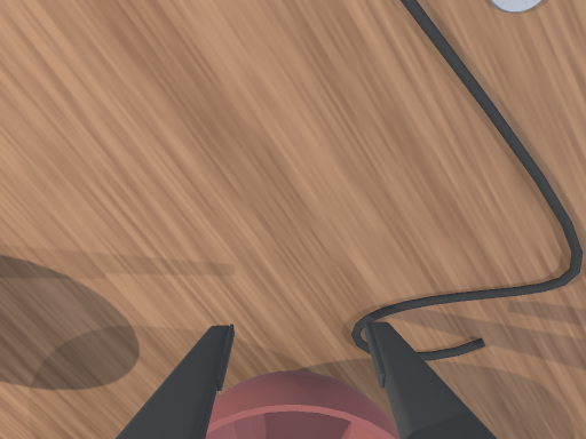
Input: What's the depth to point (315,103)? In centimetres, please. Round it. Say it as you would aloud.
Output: Sixteen centimetres.
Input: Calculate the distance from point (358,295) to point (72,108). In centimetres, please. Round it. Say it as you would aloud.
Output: Fifteen centimetres.
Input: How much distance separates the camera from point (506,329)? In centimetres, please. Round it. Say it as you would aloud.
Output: Nineteen centimetres.
